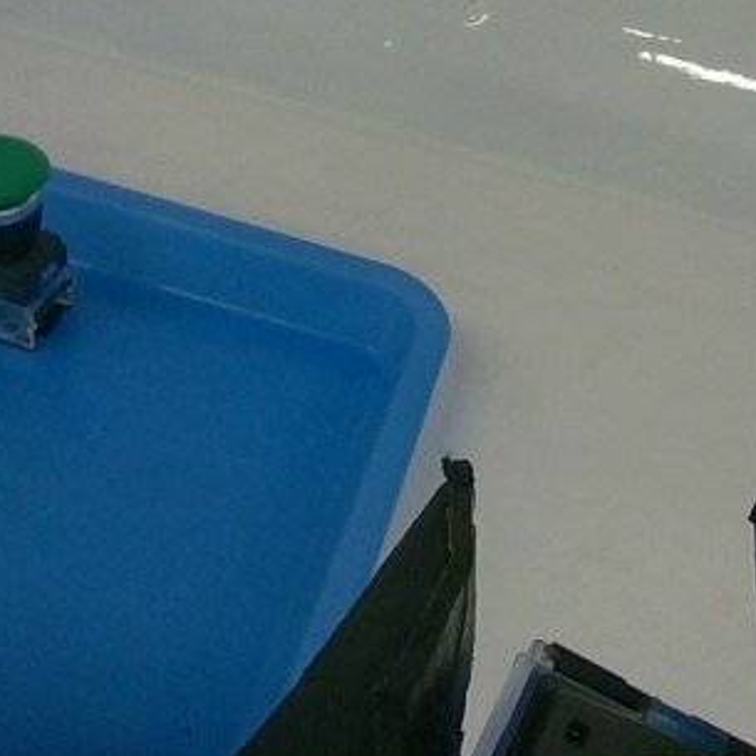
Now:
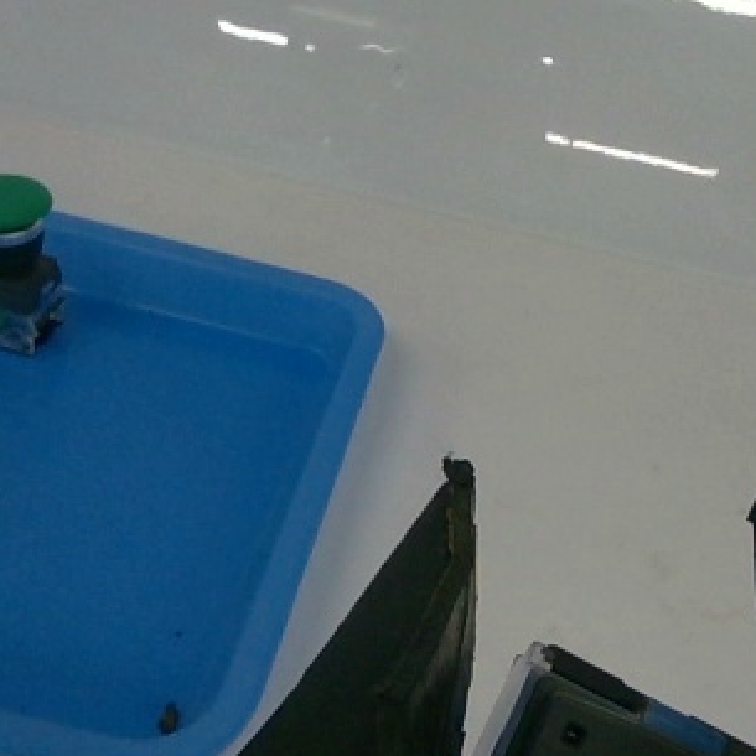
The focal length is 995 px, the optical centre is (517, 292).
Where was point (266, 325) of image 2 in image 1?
[311, 316]
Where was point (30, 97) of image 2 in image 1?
[53, 21]
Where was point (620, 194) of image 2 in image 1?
[731, 155]
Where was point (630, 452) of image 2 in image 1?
[740, 485]
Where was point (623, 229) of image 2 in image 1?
[731, 196]
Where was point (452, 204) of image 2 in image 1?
[532, 160]
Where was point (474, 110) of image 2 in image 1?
[563, 50]
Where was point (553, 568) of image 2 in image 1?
[648, 642]
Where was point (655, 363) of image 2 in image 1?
out of view
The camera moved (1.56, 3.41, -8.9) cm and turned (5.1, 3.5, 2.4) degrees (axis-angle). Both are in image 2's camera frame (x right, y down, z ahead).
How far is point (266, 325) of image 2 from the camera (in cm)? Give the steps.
Same point in image 1: (311, 316)
Lens distortion: small
With the camera's turn undone = (311, 316) rotated by (-5.1, -3.5, -2.4) degrees = (248, 416)
Disparity in y = 416 - 325 = 91 px
Pixels from centre = 416 - 292 = 124 px
Depth = (focal length * move down - pixels from centre * move ahead) / disparity = (995 * 3.41 - 124 * (-8.9)) / 91 = (3392.95 - (-1103.6)) / 91 = 4496.55 / 91 = 49.4 cm
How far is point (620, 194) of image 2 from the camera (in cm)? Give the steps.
Same point in image 1: (731, 155)
Lens distortion: small
With the camera's turn undone = (731, 155) rotated by (-5.1, -3.5, -2.4) degrees = (663, 238)
Disparity in y = 238 - 194 = 44 px
Pixels from centre = 238 - 292 = -54 px
Depth = (focal length * move down - pixels from centre * move ahead) / disparity = (995 * 3.41 - (-54) * (-8.9)) / 44 = (3392.95 - 480.6) / 44 = 2912.35 / 44 = 66.2 cm
